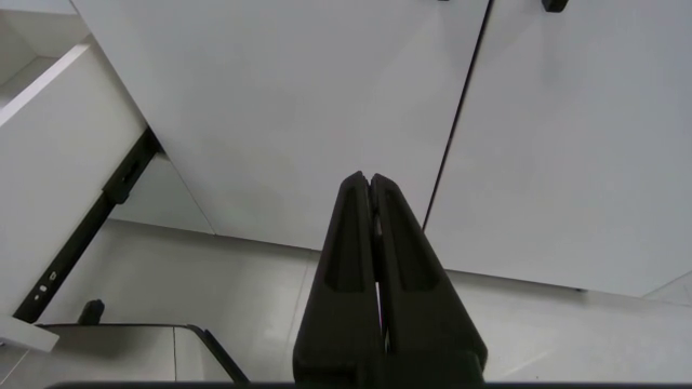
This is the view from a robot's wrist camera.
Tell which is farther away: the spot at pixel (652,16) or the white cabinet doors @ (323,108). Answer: white cabinet doors @ (323,108)
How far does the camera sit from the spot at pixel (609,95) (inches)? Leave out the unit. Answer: 13.1
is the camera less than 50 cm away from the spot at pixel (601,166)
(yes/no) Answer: yes
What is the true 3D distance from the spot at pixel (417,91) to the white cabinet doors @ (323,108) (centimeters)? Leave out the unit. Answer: 10.7
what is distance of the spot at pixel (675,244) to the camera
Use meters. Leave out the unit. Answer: 0.492
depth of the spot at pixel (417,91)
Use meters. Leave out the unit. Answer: 0.363
